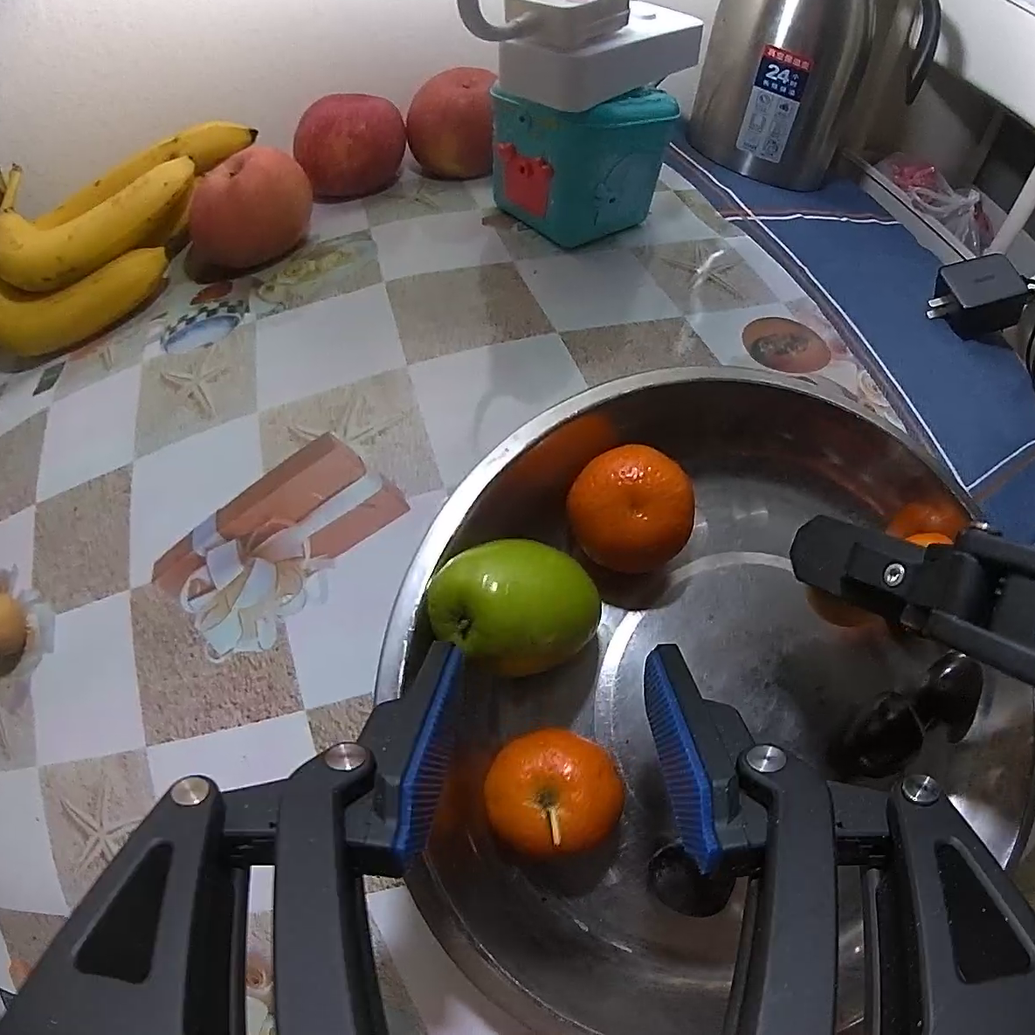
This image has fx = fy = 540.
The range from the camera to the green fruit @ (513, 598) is 13 cm.
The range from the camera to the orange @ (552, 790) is 12 cm.
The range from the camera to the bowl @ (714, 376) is 19 cm.
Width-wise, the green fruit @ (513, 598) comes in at 4 cm.
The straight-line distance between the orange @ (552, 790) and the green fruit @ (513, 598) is 5 cm.
